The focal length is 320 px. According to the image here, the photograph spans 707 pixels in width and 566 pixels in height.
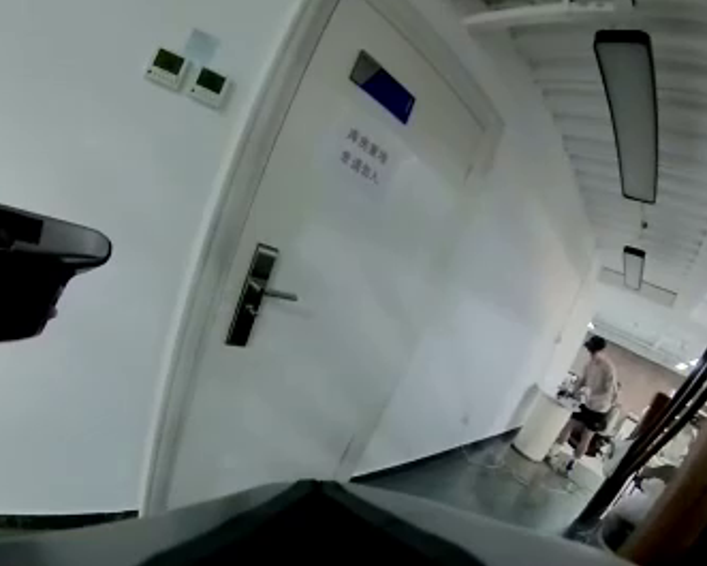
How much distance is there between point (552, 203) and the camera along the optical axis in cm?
210.9

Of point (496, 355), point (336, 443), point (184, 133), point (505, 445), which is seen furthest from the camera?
point (505, 445)

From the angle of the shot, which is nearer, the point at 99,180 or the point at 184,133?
the point at 99,180

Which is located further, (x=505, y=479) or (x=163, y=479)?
(x=505, y=479)

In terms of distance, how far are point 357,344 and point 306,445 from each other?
0.516 metres

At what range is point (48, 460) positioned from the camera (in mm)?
632

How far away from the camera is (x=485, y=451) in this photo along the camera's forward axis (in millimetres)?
2795

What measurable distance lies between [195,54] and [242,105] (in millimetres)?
174

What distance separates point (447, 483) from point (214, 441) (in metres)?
1.779

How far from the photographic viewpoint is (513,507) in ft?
6.432

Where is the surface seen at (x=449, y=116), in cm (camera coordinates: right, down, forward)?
(39.4, -68.2, 124.8)

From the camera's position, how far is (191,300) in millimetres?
809

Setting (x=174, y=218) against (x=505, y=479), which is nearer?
(x=174, y=218)

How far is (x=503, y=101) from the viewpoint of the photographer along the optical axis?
4.721ft

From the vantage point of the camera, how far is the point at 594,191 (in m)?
2.287

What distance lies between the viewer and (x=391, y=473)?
1.898m

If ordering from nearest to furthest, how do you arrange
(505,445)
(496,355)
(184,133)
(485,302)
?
(184,133) < (485,302) < (496,355) < (505,445)

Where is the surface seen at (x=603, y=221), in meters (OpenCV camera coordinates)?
(2.328, -0.628, 2.642)

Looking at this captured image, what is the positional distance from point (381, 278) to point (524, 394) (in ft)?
9.323

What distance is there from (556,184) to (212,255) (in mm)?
2281

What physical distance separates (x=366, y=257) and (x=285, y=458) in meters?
0.919

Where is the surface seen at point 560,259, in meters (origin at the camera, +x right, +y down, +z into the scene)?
(1.765, -0.233, 2.541)

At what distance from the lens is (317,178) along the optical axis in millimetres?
979
